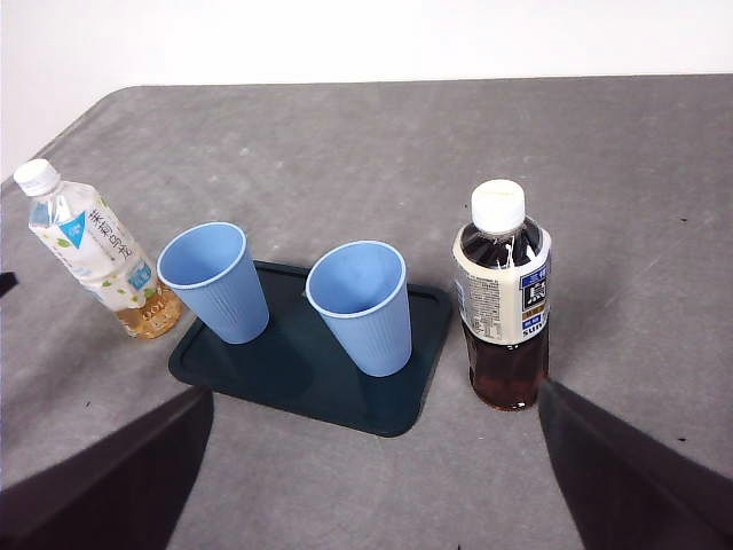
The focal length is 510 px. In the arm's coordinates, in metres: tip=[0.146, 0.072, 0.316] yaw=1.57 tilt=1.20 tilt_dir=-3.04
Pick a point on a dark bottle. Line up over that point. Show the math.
Dark bottle: at (505, 298)
Spot straight below the gripper: below the picture
Offset right in the picture ≈ 0.046 m
Offset up in the picture ≈ 0.155 m
Picture right, in the arm's axes = (cos(yaw), sin(yaw)) = (cos(1.57), sin(1.57)) = (0.001, 1.000)
Picture up, in the arm's axes = (-sin(yaw), cos(yaw)) = (-1.000, 0.001)
Move = offset right * picture right + offset up * picture up = 0.046 * (0.001, 1.000) + 0.155 * (-1.000, 0.001) = (-0.155, 0.046) m
Goal = tip + move = (0.146, 0.072) + (-0.155, 0.046) = (-0.009, 0.118) m
Length of the move = sqrt((-0.155)^2 + 0.046^2) = 0.162 m
Lined up before moving (within 0.02 m)? 0.162 >= 0.02, so no
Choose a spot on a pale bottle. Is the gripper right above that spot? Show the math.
Pale bottle: at (97, 258)
Spot straight below the gripper: below the picture
Offset right in the picture ≈ -0.305 m
Offset up in the picture ≈ 0.291 m
Picture right, in the arm's axes = (cos(yaw), sin(yaw)) = (cos(1.57), sin(1.57)) = (0.001, 1.000)
Picture up, in the arm's axes = (-sin(yaw), cos(yaw)) = (-1.000, 0.001)
Move = offset right * picture right + offset up * picture up = -0.305 * (0.001, 1.000) + 0.291 * (-1.000, 0.001) = (-0.291, -0.305) m
Goal = tip + move = (0.146, 0.072) + (-0.291, -0.305) = (-0.145, -0.233) m
Length of the move = sqrt((-0.291)^2 + (-0.305)^2) = 0.422 m
Lined up (within 0.02 m)? 0.422 >= 0.02, so no
